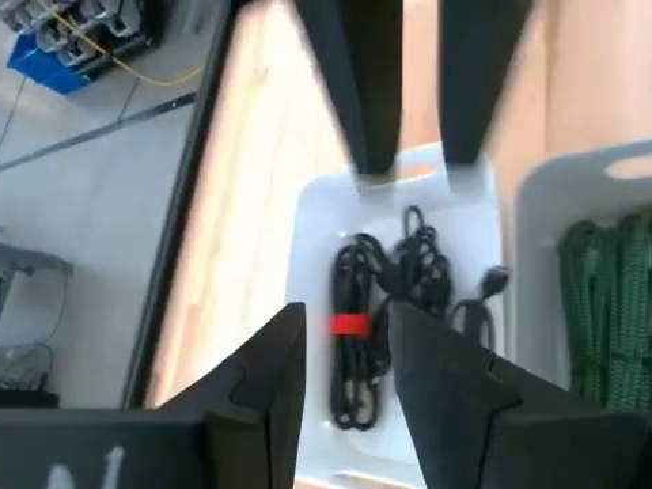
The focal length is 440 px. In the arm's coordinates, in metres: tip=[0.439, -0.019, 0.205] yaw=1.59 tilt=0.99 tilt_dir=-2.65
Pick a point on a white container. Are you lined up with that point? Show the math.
White container: at (314, 245)
Spot straight below the gripper: (528, 413)
Offset right in the picture ≈ -0.108 m
Offset up in the picture ≈ 0.117 m
Picture right, in the arm's axes = (cos(yaw), sin(yaw)) = (cos(1.59), sin(1.59)) = (-0.019, 1.000)
Picture up, in the arm's axes = (-sin(yaw), cos(yaw)) = (-1.000, -0.019)
Move = offset right · picture right + offset up · picture up = -0.108 · (-0.019, 1.000) + 0.117 · (-1.000, -0.019) = (-0.115, -0.110) m
New position = tip + move = (0.439, -0.019) + (-0.115, -0.110) = (0.324, -0.129) m
Distance to move = √((-0.115)² + (-0.110)²) = 0.159 m
Lined up (within 0.02 m)? 0.159 ≥ 0.02, so no
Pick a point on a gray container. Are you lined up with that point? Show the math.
Gray container: at (552, 184)
Spot straight below the gripper: (528, 413)
Offset right in the picture ≈ 0.048 m
Offset up in the picture ≈ 0.095 m
Picture right, in the arm's axes = (cos(yaw), sin(yaw)) = (cos(1.59), sin(1.59)) = (-0.019, 1.000)
Picture up, in the arm's axes = (-sin(yaw), cos(yaw)) = (-1.000, -0.019)
Move = offset right · picture right + offset up · picture up = 0.048 · (-0.019, 1.000) + 0.095 · (-1.000, -0.019) = (-0.096, 0.046) m
New position = tip + move = (0.439, -0.019) + (-0.096, 0.046) = (0.343, 0.027) m
Distance to move = √((-0.096)² + 0.046²) = 0.106 m
Lined up (within 0.02 m)? 0.106 ≥ 0.02, so no
